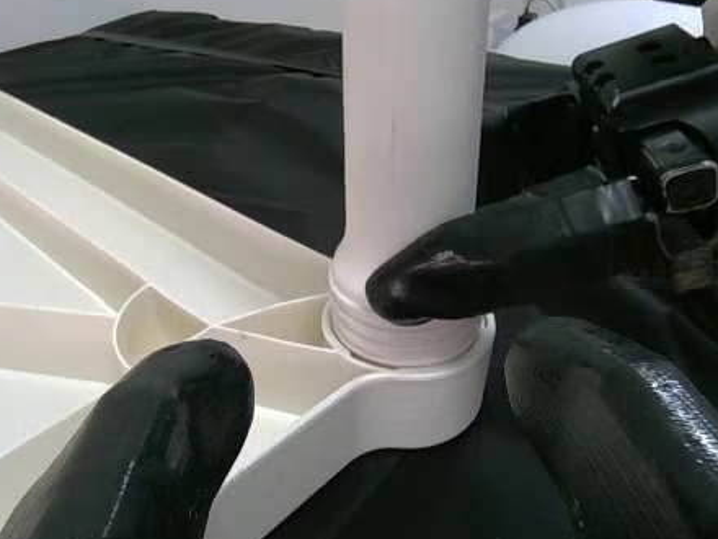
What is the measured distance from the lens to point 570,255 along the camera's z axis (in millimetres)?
162

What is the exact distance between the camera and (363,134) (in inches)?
6.97

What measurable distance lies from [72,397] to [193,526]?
160 millimetres

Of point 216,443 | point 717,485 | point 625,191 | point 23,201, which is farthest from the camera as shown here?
point 23,201

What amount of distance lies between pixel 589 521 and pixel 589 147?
14.4 cm

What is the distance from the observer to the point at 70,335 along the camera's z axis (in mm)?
221

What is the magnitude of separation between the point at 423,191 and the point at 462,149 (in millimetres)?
15

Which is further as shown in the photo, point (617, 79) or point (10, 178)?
point (10, 178)

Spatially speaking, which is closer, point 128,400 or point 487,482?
point 128,400

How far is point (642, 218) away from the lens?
0.160 meters

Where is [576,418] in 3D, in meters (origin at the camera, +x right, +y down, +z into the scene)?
(0.027, 0.018, 0.082)

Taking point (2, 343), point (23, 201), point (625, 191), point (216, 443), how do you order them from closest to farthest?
1. point (216, 443)
2. point (625, 191)
3. point (2, 343)
4. point (23, 201)

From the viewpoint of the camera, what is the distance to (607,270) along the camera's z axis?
0.165 m

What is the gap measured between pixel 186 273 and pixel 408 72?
14.5 cm

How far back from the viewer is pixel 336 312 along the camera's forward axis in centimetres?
20.3

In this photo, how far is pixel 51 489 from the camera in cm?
6.4

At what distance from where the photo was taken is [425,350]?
0.193 m

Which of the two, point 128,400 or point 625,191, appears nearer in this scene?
point 128,400

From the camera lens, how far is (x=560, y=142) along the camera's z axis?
0.687ft

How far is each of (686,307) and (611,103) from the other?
0.371 feet

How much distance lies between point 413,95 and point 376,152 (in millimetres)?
19

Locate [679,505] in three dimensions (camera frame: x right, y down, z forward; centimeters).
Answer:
(3.0, 2.2, 6.3)

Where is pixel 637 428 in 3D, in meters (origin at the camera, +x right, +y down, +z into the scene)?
(0.029, 0.017, 0.071)
